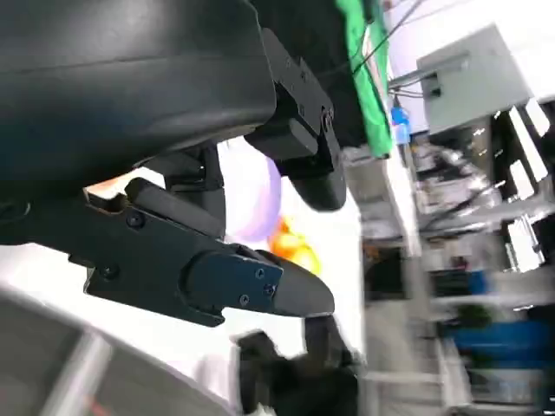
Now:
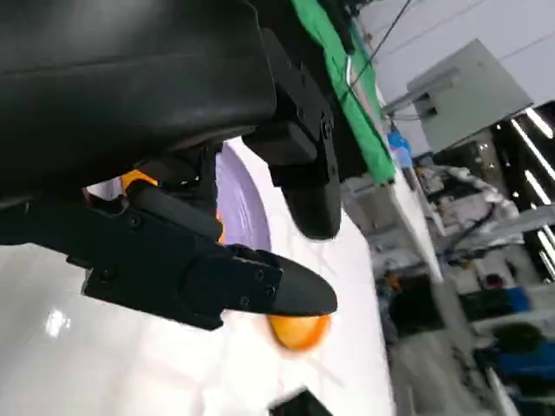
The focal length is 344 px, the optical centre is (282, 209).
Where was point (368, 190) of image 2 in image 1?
[365, 161]
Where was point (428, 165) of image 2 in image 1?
[424, 144]
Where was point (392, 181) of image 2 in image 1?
[387, 155]
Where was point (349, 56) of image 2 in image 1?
[368, 26]
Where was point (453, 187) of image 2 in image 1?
[443, 168]
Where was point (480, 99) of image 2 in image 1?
[485, 87]
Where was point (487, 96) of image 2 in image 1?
[492, 86]
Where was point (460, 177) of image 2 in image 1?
[452, 159]
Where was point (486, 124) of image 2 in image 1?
[485, 112]
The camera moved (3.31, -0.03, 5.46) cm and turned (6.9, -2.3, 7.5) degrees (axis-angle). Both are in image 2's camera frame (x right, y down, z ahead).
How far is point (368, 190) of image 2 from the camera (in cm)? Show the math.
Same point in image 1: (365, 161)
Lens distortion: small
Corrected for the turn = (365, 161) rotated by (-6.9, 2.3, -7.5) degrees = (374, 191)
Disparity in x = 374 − 368 = 6 px, too small to triangulate
Depth by eye ≈ 105.8 cm
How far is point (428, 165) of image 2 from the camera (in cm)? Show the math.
Same point in image 1: (424, 144)
Lens distortion: small
Corrected for the turn = (424, 144) rotated by (-6.9, 2.3, -7.5) degrees = (431, 167)
Disparity in x = 431 − 428 = 3 px, too small to triangulate
Depth by eye ≈ 232.0 cm
